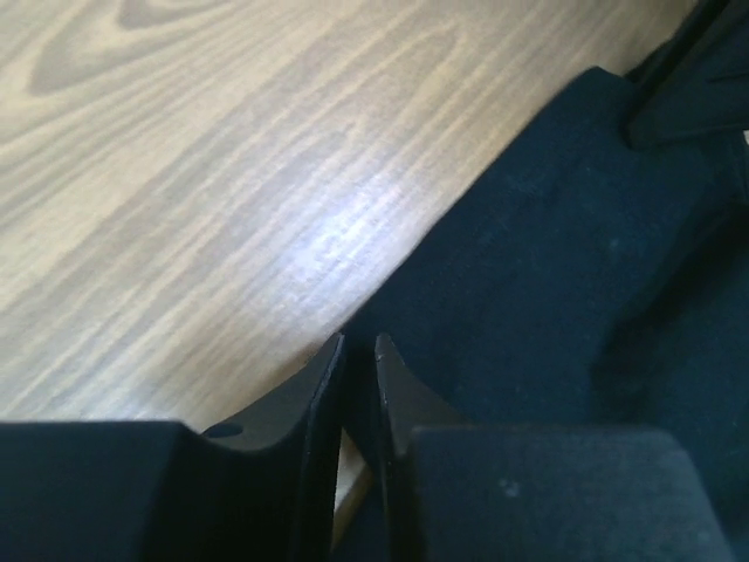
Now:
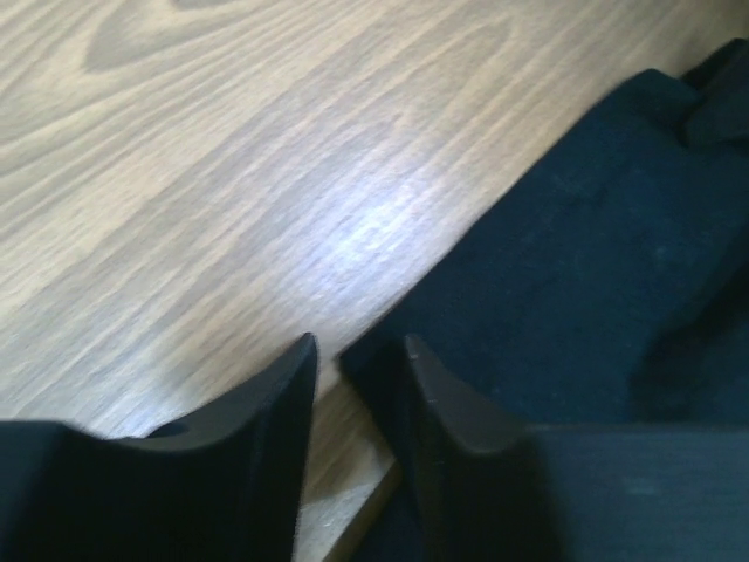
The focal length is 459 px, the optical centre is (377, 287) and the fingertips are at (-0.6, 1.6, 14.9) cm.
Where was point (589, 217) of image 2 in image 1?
[543, 215]
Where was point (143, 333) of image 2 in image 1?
[103, 353]
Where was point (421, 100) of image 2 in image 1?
[374, 108]
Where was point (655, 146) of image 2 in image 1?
[603, 143]
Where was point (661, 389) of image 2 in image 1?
[620, 376]
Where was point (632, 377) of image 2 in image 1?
[592, 367]
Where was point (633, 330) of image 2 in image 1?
[591, 322]
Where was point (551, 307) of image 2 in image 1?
[511, 304]
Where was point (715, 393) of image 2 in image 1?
[668, 378]
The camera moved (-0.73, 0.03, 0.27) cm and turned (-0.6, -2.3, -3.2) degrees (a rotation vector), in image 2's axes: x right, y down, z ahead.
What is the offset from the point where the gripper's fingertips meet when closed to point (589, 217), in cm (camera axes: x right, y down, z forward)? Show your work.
Match in image 1: (543, 215)
Lens distortion: small
Without the rotation = (543, 215) rotated by (0.6, 2.3, 3.2) degrees = (568, 219)
Disparity in x = 568 - 589 = -21 px
Pixels from centre = 568 - 377 = 191 px
Depth = (focal length * move right - pixels from centre * move ahead) / disparity = (459 * (-0.73) - 191 * 0.27) / (-21) = (-335.07 - 51.57) / (-21) = -386.64 / (-21) = 18.4 cm
Right of the camera = (x - centre x) * depth / focal length = (589 - 377) * 18.4 / 459 = 8.5 cm
Down from the camera = (y - centre y) * depth / focal length = (217 - 287) * 18.4 / 459 = -2.8 cm
From the fingertips = (right, down, depth) - fingertips = (8.5, -2.8, 18.4) - (-0.6, 1.6, 14.9) = (9.1, -4.4, 3.5) cm
Would the fingertips close on that exact spot? no
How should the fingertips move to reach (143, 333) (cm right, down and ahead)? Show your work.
Match in image 1: (103, 353)
Lens distortion: small
Without the rotation = (103, 353) rotated by (0.6, 2.3, 3.2) degrees = (125, 332)
Disparity in x = 125 - 143 = -18 px
Pixels from centre = 125 - 377 = -252 px
Depth = (focal length * move right - pixels from centre * move ahead) / disparity = (459 * (-0.73) - (-252) * 0.27) / (-18) = (-335.07 - (-68.04)) / (-18) = -267.03 / (-18) = 14.8 cm
Right of the camera = (x - centre x) * depth / focal length = (143 - 377) * 14.8 / 459 = -7.5 cm
Down from the camera = (y - centre y) * depth / focal length = (333 - 287) * 14.8 / 459 = 1.5 cm
From the fingertips = (right, down, depth) - fingertips = (-7.5, 1.5, 14.8) - (-0.6, 1.6, 14.9) = (-6.9, -0.1, -0.1) cm
Would the fingertips close on that exact spot? no
